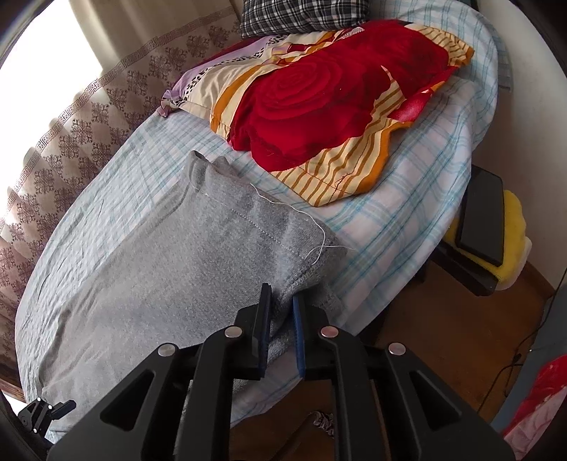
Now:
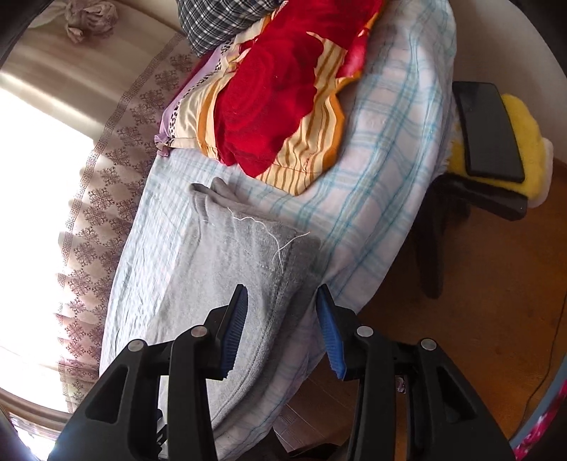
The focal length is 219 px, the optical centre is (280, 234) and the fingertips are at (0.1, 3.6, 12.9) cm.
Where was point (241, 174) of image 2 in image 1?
[250, 163]
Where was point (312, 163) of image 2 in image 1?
[347, 182]
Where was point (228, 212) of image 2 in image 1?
[249, 188]
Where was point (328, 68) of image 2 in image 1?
[385, 106]
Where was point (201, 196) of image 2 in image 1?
[202, 164]
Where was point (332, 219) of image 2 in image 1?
[358, 248]
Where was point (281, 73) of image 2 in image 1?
[346, 89]
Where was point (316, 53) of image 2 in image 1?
[382, 88]
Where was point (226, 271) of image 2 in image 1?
[215, 245]
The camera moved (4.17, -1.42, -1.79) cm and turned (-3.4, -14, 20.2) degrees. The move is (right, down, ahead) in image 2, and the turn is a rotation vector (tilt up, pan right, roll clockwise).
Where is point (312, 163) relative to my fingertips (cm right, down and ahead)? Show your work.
Same point in image 1: (347, 182)
Lens distortion: small
With the camera's turn undone = (347, 182) rotated by (3.4, 14, -20.2) degrees = (384, 129)
Parallax in x = 384 - 312 = 72 px
Pixels from centre = 384 - 280 = 104 px
Depth = (focal length · move right - pixels from centre · move ahead) / parallax = (219 · 4.17 - 104 · (-1.79)) / 72 = (913.23 - (-186.16)) / 72 = 1099.39 / 72 = 15.3 cm
Right of the camera ≈ 2.3 cm
Down from the camera ≈ -5.2 cm
Offset = (right, down, depth) - fingertips = (2.3, -5.2, 15.3) - (0.1, 3.6, 12.9) = (2.2, -8.8, 2.4) cm
Is that point where the fingertips would close? no
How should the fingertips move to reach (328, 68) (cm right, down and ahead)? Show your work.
Same point in image 1: (385, 106)
Lens distortion: too large to triangulate
Depth ≈ 14.7 cm
Right of the camera ≈ 4.1 cm
Down from the camera ≈ -14.4 cm
Offset = (right, down, depth) - fingertips = (4.1, -14.4, 14.7) - (0.1, 3.6, 12.9) = (4.0, -18.0, 1.8) cm
Is that point where the fingertips would close? no
